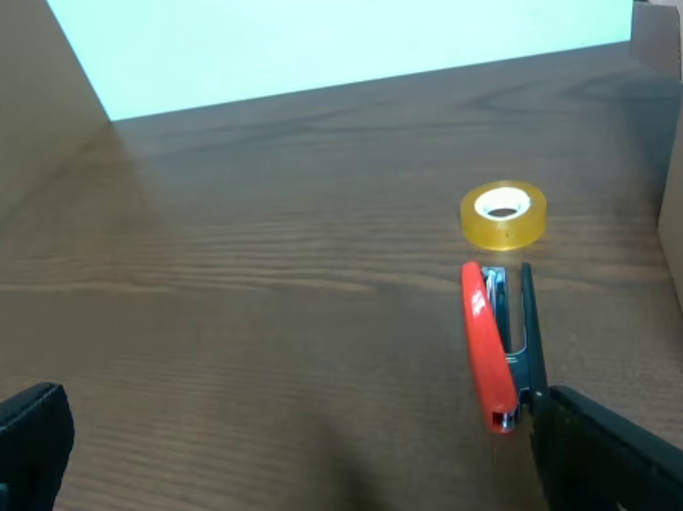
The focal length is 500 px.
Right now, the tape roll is twenty-nine centimetres from the gripper tips.
